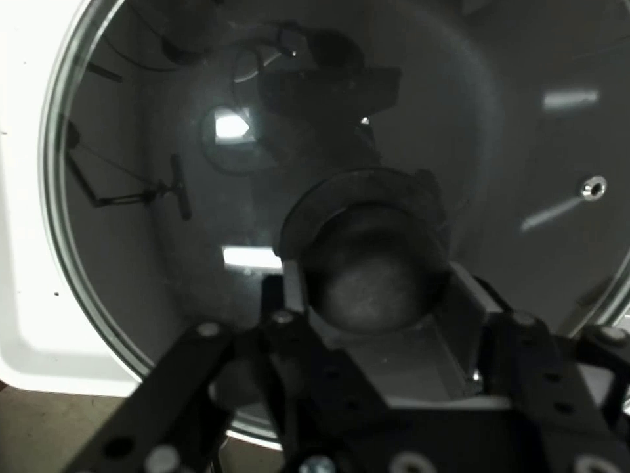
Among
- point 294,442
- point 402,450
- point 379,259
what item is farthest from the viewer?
point 379,259

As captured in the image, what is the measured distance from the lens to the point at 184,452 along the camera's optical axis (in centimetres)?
8.8

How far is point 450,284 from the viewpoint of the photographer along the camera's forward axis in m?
0.159

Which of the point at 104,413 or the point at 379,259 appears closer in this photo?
the point at 379,259

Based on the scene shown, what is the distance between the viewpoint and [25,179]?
0.987 ft

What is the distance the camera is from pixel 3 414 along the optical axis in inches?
50.01

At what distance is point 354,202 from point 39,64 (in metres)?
0.227

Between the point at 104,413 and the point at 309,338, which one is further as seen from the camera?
the point at 104,413

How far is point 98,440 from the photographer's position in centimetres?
8.2

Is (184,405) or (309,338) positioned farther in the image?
(309,338)

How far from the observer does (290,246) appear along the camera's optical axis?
0.173 m

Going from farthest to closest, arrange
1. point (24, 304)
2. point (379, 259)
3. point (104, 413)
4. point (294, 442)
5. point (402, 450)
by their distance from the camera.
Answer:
1. point (104, 413)
2. point (24, 304)
3. point (379, 259)
4. point (294, 442)
5. point (402, 450)

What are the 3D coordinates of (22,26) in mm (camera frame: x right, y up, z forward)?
(-169, 121, 267)

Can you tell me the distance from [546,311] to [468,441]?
15.0 centimetres

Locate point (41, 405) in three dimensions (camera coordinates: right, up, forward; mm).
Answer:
(-747, -461, 1263)

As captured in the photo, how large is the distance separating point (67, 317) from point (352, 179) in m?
0.269

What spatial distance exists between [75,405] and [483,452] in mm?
1427

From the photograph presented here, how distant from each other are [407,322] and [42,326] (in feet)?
0.961

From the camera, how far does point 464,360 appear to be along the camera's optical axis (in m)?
0.147

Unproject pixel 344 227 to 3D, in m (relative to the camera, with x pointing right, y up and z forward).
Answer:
(0.009, 0.003, 0.156)

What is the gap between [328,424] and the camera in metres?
0.085

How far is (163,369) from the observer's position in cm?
10.2
